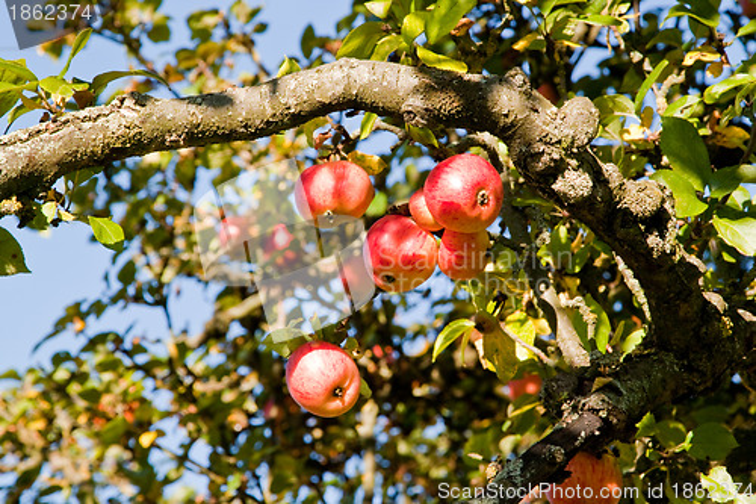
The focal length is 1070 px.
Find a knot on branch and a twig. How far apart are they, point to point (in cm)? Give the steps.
Knot on branch: at (578, 123), depth ~ 83.8 cm
Twig: at (634, 286), depth ~ 103.0 cm
Offset across the image ~ 16.2 cm
Depth offset = 103.0 - 83.8 = 19.2 cm
Straight-line distance = sqrt(offset across the image**2 + depth offset**2) = sqrt(16.2**2 + 19.2**2) = 25.1 cm
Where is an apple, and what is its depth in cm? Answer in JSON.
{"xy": [333, 192], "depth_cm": 95.6}
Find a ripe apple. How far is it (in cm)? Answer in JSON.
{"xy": [464, 192], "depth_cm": 89.3}
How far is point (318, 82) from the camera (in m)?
0.838
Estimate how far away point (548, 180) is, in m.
0.840
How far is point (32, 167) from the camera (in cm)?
80.3
